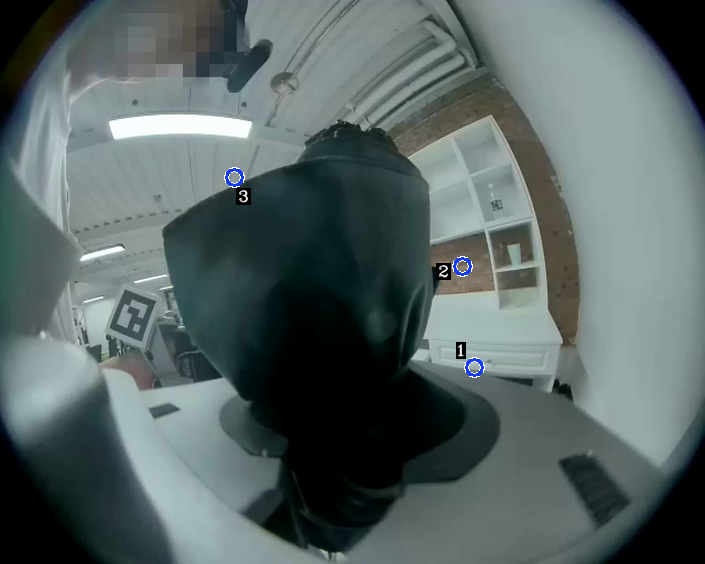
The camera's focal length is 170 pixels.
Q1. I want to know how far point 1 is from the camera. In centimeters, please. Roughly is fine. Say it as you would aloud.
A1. sixty-four centimetres

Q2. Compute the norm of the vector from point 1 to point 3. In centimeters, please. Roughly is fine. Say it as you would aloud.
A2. three hundred seventeen centimetres

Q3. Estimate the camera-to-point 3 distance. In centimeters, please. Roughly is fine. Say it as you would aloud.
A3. one hundred seventy-seven centimetres

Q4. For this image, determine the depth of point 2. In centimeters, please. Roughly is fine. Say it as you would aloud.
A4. one hundred sixteen centimetres

